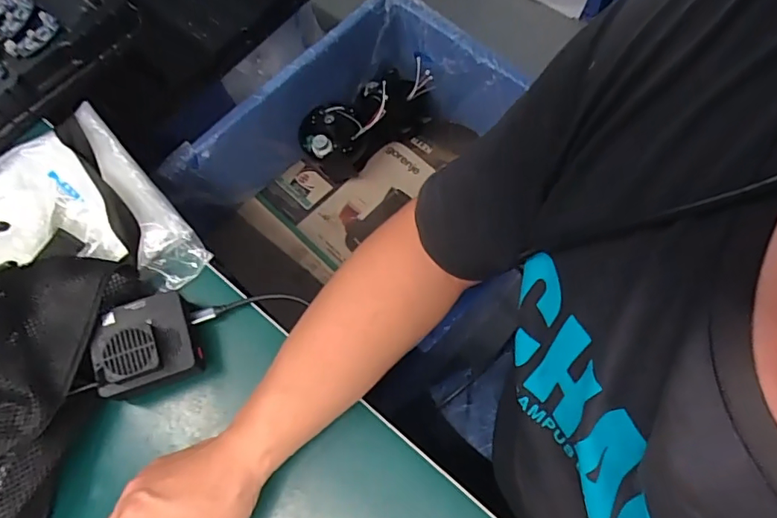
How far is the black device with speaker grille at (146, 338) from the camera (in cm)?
43.5
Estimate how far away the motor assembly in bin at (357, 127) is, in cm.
87.0
